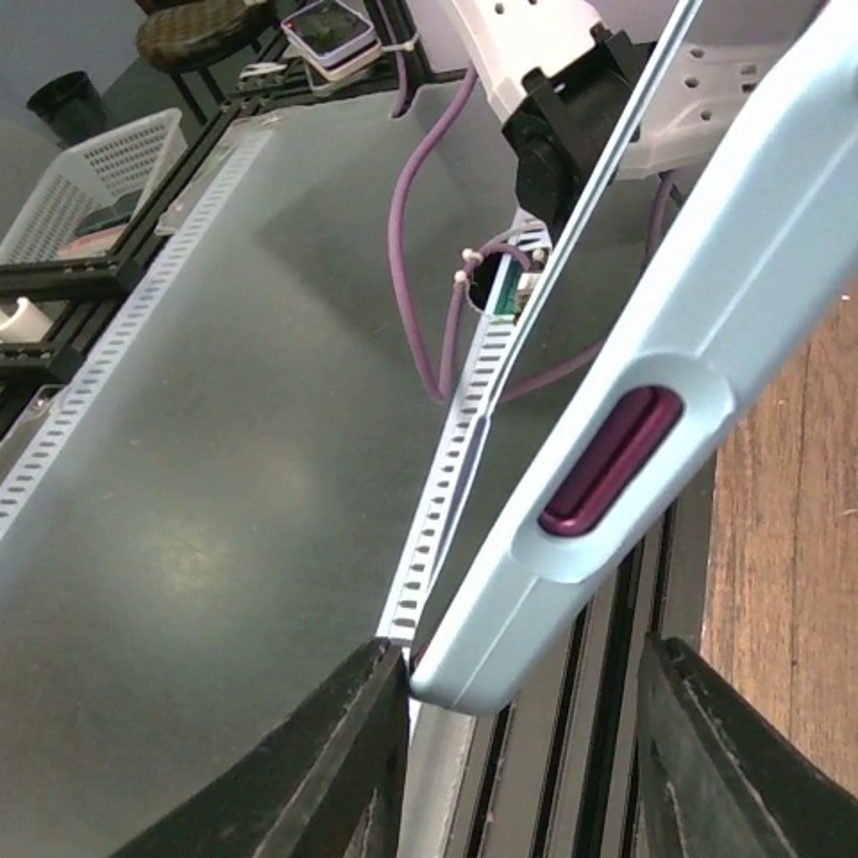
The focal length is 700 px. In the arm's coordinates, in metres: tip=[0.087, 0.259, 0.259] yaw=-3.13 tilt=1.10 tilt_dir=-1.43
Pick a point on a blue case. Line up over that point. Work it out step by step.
Blue case: pixel (696, 340)
Where the gripper would land: (524, 680)
Error right in the picture: about 0.026 m
Error up in the picture: about 0.007 m
Picture right, in the arm's axes = (cos(yaw), sin(yaw)) = (cos(-3.13), sin(-3.13)) = (-1.000, -0.012)
Picture up, in the arm's axes = (-sin(yaw), cos(yaw)) = (0.012, -1.000)
Move = error right * picture right + error up * picture up = 0.026 * (-1.000, -0.012) + 0.007 * (0.012, -1.000) = (-0.026, -0.007) m
New position = tip + move = (0.087, 0.259) + (-0.026, -0.007) = (0.061, 0.252) m
Distance to move = sqrt((-0.026)^2 + (-0.007)^2) = 0.027 m
Already lined up (within 0.02 m)? 0.027 >= 0.02, so no
